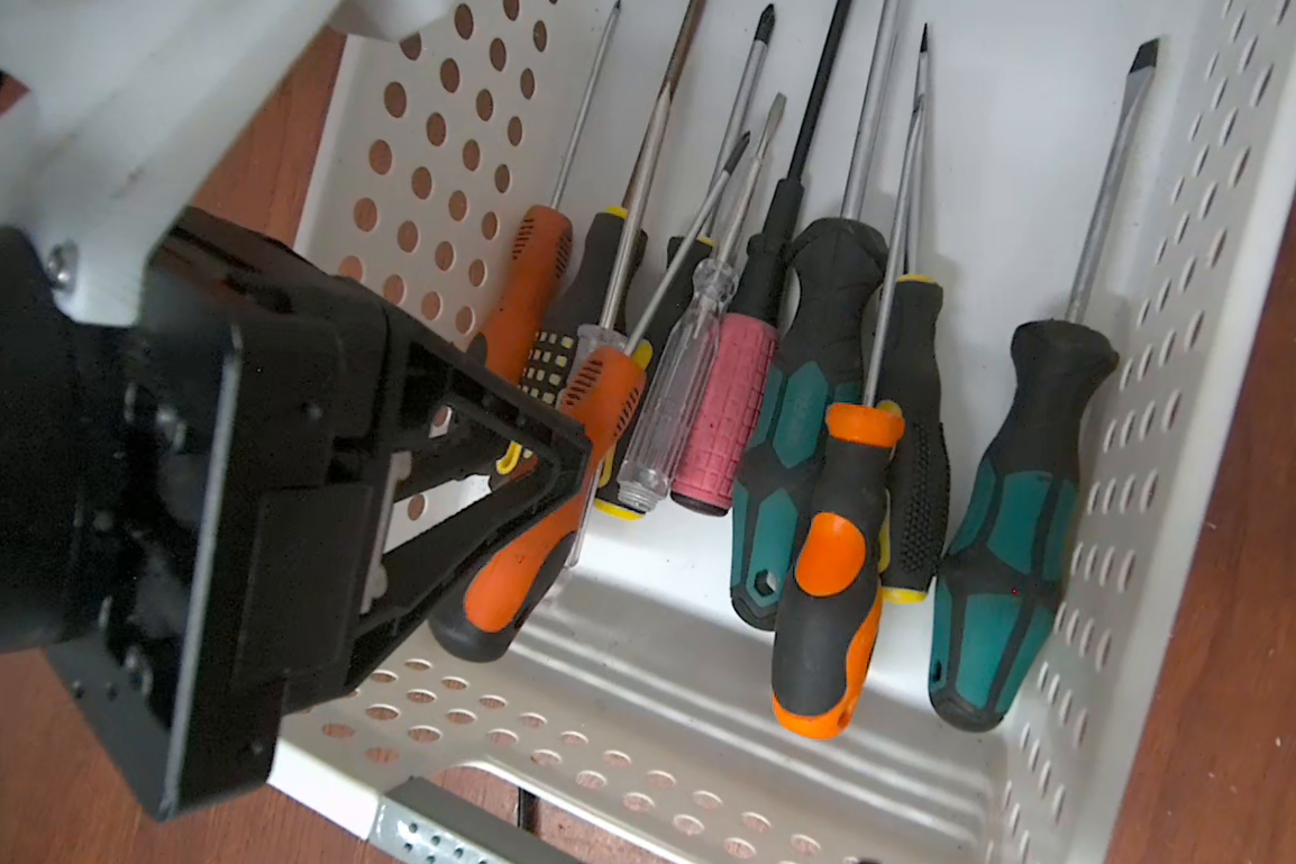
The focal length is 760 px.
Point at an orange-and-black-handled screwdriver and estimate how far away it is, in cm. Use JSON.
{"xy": [829, 602], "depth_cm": 18.5}
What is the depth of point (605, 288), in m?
0.234
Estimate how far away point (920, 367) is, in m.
0.208
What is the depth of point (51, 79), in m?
0.092
